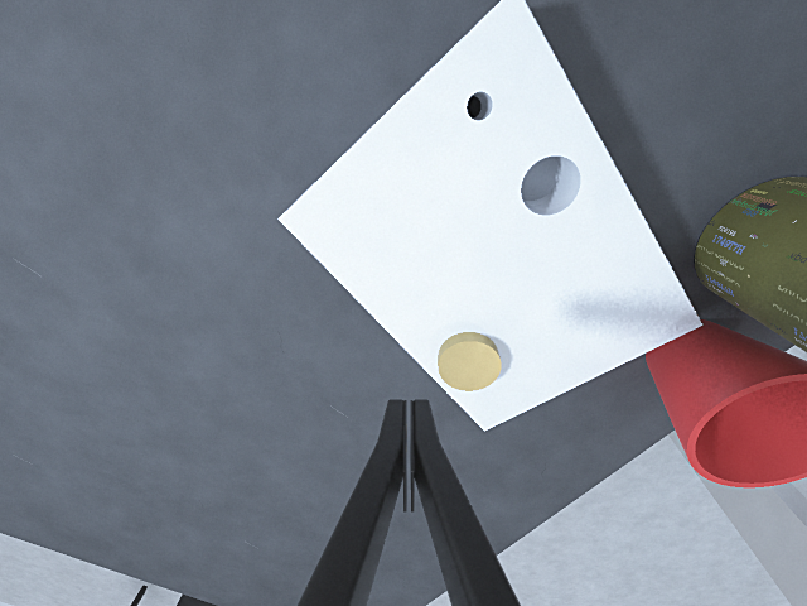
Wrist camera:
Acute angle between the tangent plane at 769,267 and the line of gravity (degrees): 0 deg
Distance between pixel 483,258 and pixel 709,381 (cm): 13.9 centimetres
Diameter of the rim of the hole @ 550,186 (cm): 2.7 centimetres
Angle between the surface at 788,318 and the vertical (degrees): 1 deg
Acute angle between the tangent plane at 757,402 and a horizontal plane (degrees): 78 deg
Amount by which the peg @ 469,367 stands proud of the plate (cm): 1.0 centimetres
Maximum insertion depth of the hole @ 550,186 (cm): 3.3 centimetres
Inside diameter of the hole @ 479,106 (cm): 1.1 centimetres
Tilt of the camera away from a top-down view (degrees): 29 deg
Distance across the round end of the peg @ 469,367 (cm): 3.7 centimetres
